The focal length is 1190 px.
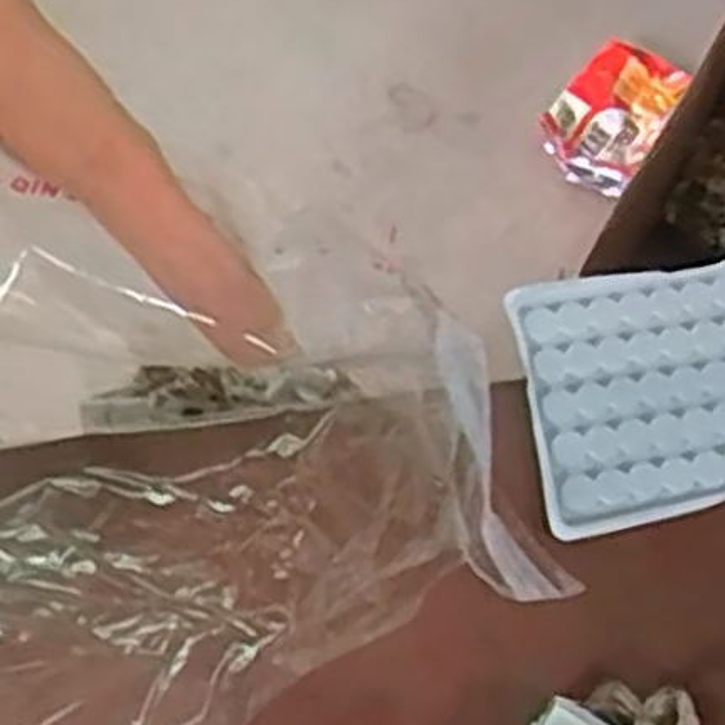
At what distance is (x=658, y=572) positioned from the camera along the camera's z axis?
391 mm

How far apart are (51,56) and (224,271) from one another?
0.049m

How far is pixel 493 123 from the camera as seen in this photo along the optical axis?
4.410ft

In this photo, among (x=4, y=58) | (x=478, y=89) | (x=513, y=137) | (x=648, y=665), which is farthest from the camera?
(x=478, y=89)

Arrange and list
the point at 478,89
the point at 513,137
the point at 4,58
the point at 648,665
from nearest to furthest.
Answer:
the point at 4,58 < the point at 648,665 < the point at 513,137 < the point at 478,89

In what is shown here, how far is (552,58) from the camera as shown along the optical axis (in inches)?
57.37

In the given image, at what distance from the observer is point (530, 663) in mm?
391

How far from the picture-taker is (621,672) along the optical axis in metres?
0.386

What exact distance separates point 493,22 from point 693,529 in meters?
1.181

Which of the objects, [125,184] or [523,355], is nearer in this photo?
[125,184]

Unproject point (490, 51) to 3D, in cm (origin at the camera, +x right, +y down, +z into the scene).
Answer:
(15.8, -38.2, 147.6)

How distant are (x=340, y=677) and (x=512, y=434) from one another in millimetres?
102

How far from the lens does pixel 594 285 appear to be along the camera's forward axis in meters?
0.431

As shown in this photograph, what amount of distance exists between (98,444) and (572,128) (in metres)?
0.985

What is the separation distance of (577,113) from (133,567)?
1043 millimetres

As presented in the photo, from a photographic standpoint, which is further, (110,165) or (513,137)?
(513,137)

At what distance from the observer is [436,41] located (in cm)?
150.0

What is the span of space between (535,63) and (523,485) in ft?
3.717

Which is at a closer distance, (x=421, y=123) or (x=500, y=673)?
(x=500, y=673)

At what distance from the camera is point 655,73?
1304 millimetres

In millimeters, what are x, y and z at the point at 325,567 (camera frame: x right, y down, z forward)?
(-11, 59, 343)

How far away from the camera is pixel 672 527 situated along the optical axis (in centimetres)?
39.4

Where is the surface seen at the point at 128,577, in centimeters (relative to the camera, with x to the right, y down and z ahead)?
(-7.2, 6.7, 37.2)
